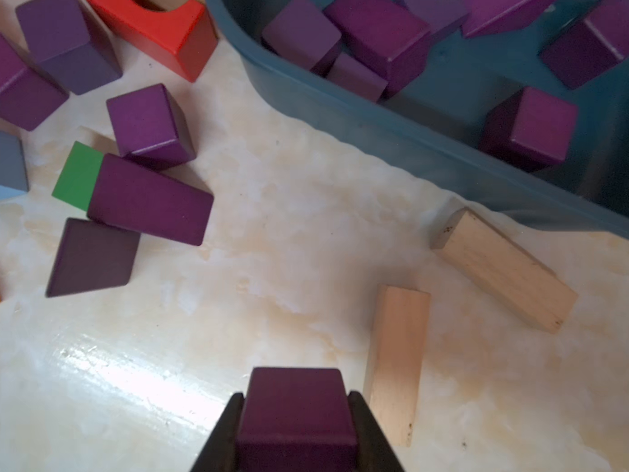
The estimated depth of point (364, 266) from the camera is 0.18 meters.
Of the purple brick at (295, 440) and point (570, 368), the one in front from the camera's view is the purple brick at (295, 440).
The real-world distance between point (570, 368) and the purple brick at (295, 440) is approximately 0.20 meters.
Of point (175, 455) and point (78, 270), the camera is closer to point (78, 270).
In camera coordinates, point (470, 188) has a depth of 0.16 meters.
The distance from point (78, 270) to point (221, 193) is 0.08 meters.
